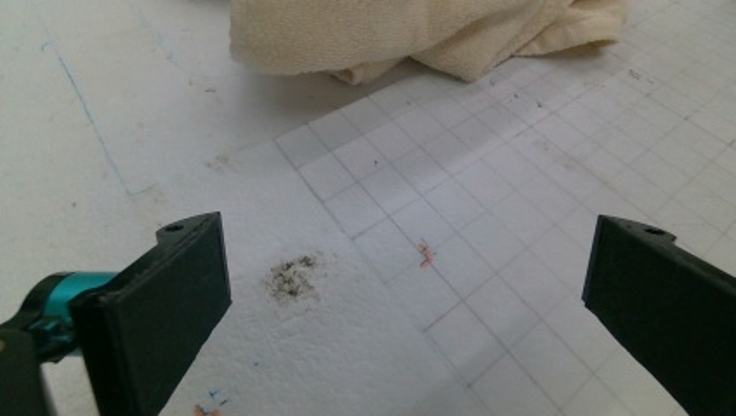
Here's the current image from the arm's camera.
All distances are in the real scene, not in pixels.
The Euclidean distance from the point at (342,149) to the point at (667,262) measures 14.1 cm.
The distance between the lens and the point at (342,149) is 18.8 cm.
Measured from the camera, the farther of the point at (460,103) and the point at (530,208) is the point at (460,103).
